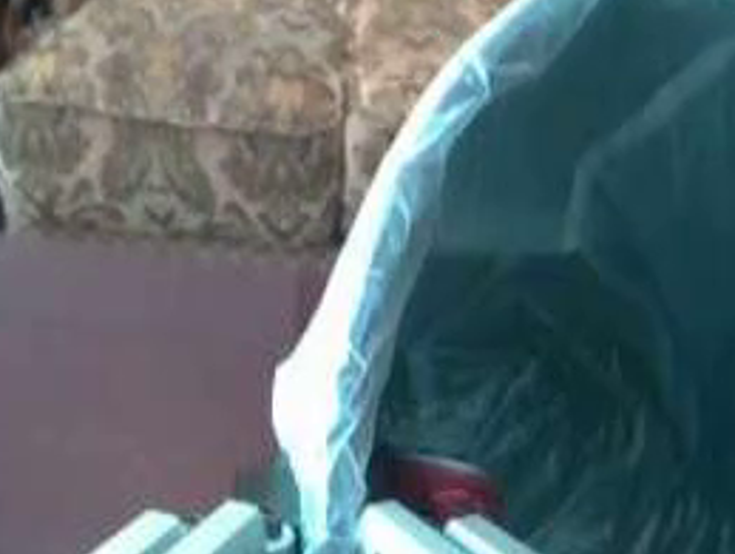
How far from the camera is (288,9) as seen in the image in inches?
56.97

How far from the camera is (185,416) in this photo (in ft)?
2.629

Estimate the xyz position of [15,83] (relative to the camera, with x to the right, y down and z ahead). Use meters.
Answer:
(-0.520, -0.214, 1.302)

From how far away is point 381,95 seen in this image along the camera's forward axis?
132.8 centimetres

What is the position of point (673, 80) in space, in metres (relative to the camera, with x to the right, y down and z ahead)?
(0.086, -0.042, 0.273)

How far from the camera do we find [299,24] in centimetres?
143.2

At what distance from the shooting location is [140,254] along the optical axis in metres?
0.952

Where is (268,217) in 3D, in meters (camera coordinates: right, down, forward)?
(-0.147, -0.067, 1.344)

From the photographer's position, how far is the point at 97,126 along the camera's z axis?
4.266 feet

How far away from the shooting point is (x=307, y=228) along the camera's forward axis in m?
1.353

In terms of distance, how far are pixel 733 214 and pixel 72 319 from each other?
0.702 metres

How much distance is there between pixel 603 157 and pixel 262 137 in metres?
1.056

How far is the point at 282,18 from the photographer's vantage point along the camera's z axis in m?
1.431

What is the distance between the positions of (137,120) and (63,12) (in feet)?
0.681

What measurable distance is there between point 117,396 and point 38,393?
7.1cm

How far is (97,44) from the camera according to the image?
1.328 metres
